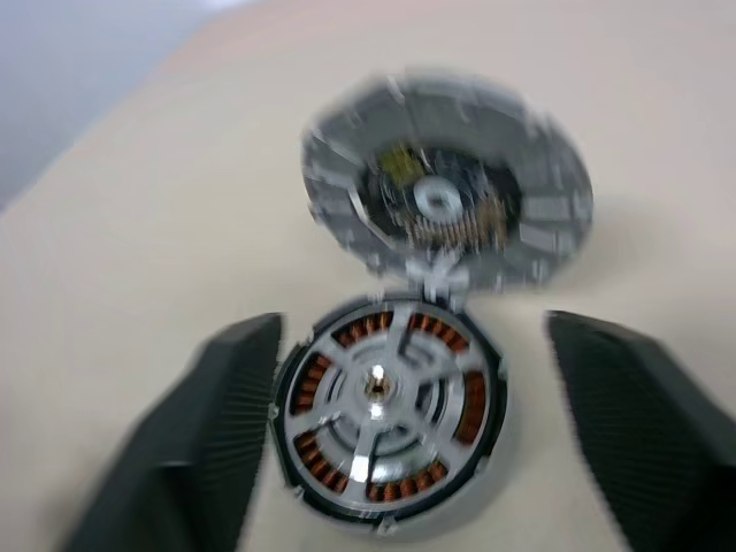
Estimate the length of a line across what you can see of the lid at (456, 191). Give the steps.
Real span ≈ 9.6 cm
Edges: (345, 99), (552, 272)
Span in the image = sqrt((552 - 345)^2 + (272 - 99)^2) = 270 px
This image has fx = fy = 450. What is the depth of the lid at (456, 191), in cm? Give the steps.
Distance from the camera = focal length * real span / span in the image = 450 * 9.6 / 270 = 16.0 cm
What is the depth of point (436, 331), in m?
0.165
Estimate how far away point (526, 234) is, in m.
0.163
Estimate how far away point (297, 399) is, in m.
0.165
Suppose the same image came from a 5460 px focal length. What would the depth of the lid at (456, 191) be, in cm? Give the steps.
Distance from the camera = focal length * real span / span in the image = 5460 * 9.6 / 270 = 194.1 cm
